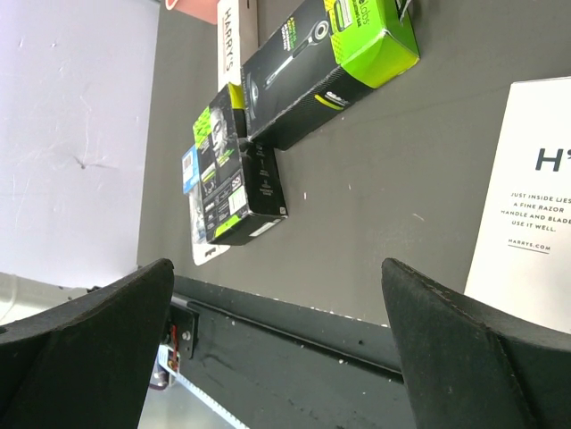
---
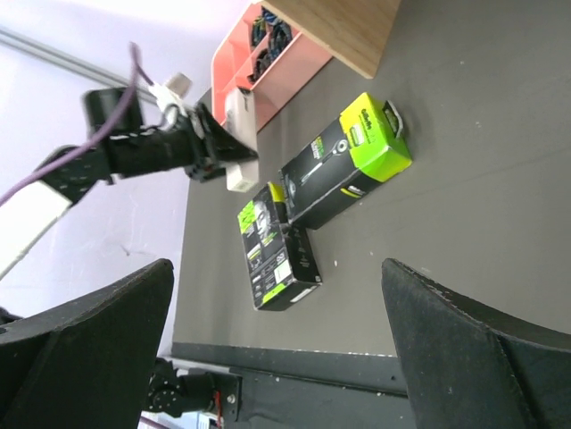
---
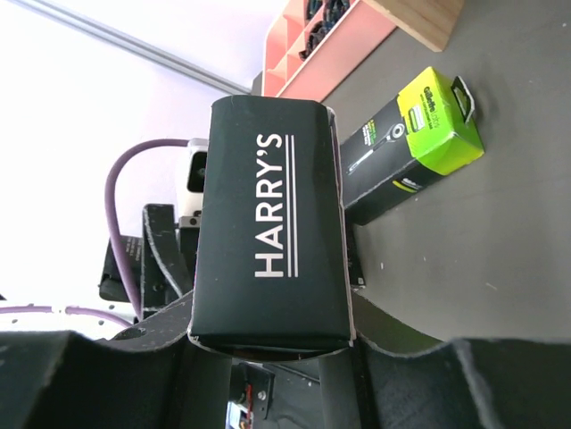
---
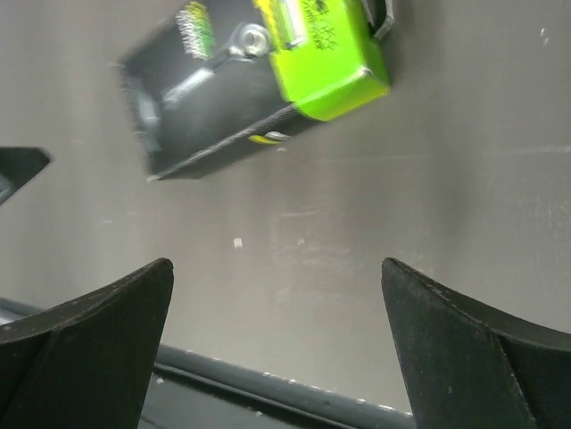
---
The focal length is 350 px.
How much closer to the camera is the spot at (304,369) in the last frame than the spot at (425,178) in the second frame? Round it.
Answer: 5 inches
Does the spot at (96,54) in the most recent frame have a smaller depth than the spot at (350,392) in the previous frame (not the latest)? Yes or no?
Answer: no
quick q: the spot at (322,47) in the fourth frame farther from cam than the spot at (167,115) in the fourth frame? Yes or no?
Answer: no
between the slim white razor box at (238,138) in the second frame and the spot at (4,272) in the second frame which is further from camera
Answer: the slim white razor box at (238,138) in the second frame
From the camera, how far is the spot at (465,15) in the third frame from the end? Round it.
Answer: 16 inches
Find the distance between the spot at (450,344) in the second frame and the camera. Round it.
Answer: 3 inches
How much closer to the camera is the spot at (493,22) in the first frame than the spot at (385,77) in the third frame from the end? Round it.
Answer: 10 inches
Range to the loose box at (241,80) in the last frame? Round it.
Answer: 9 inches
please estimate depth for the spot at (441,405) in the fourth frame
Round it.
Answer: 4 inches
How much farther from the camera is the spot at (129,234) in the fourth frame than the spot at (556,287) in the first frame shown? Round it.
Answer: 8 inches
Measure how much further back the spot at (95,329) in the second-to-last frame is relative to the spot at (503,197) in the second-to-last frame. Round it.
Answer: 3 inches
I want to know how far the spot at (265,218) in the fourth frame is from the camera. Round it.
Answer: 11 inches
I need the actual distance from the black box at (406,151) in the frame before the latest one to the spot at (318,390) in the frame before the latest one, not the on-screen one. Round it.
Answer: 13 inches
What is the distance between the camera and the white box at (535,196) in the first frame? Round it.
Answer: 7 inches
